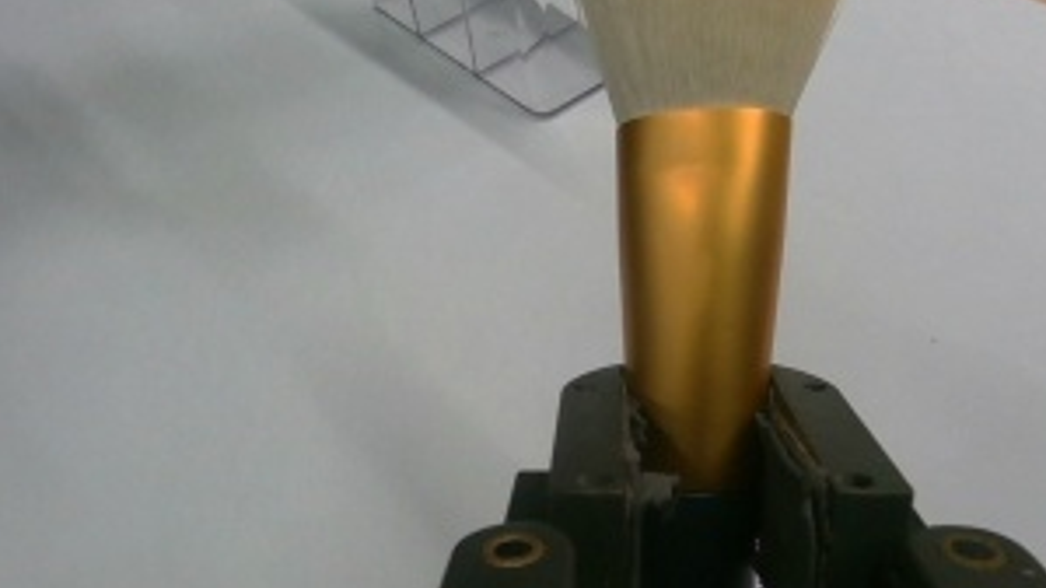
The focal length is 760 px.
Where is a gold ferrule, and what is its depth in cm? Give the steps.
Location: (701, 159)
Edges: (704, 110), (704, 488)
Size in pixels = 488 - 110 = 378 px
Actual size ~ 4.0 cm
Depth = focal length * actual size / size in pixels = 760 * 4.0 / 378 = 8.0 cm
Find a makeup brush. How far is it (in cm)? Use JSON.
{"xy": [708, 40], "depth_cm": 7.4}
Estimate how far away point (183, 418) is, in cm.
23.2
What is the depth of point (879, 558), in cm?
7.3
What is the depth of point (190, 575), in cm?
20.4
